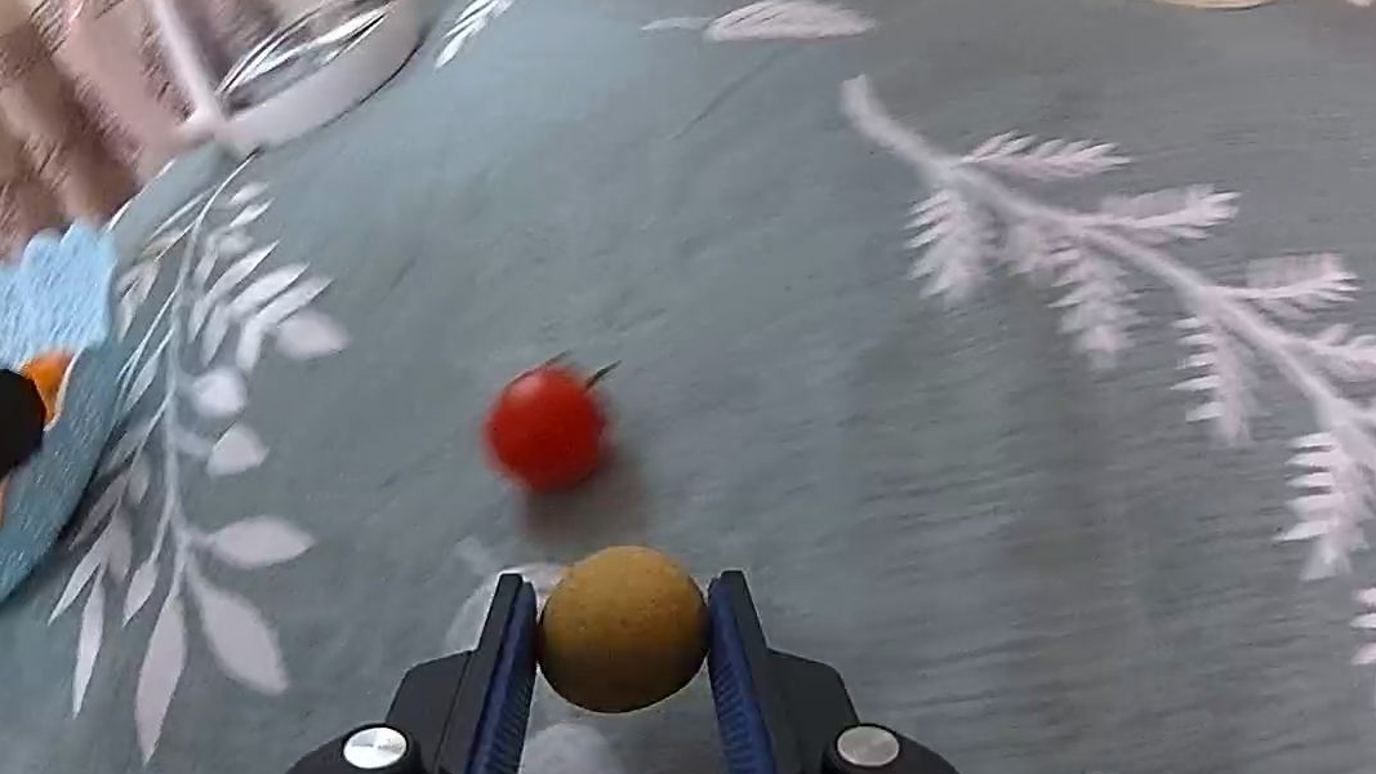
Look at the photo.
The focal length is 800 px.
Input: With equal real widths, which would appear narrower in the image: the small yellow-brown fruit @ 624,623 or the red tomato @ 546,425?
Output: the red tomato
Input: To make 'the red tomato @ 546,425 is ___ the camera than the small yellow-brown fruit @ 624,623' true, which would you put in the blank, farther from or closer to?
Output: farther from
